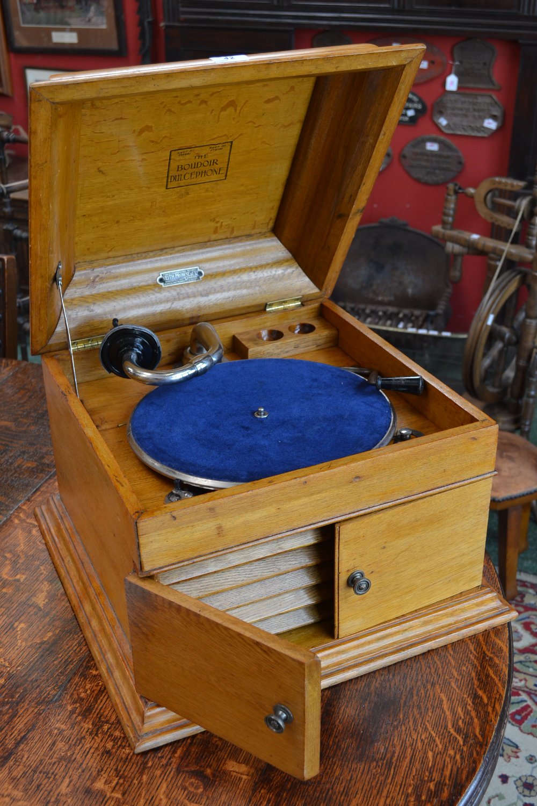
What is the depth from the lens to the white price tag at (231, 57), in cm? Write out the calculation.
Opposite edges: (210, 59), (247, 57)
Actual size parallel to the image plane ≈ 5.7 cm
Size in pixels = √((247 - 210)² + (59 - 57)²) = 37 px
Focal length ≈ 820 px
Depth = focal length · actual size / size in pixels = 820 · 5.7 / 37 = 126.3 cm
